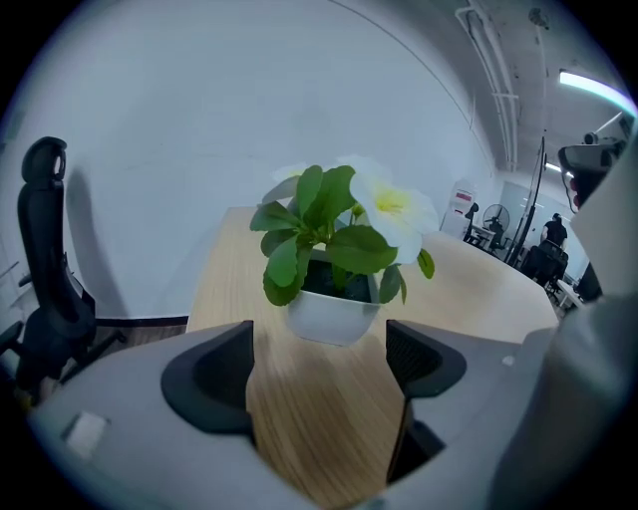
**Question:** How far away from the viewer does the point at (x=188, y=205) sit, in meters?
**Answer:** Looks like 0.503m.

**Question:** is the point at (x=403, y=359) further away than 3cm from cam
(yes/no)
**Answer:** Yes.

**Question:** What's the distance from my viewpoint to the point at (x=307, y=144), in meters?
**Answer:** Depth: 0.611m.

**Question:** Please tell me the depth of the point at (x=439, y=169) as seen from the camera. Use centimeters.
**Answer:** Around 113.6cm.

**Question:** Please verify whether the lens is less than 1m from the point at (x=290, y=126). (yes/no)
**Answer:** Yes.

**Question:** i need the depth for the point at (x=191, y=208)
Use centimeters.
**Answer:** Looks like 51.5cm.

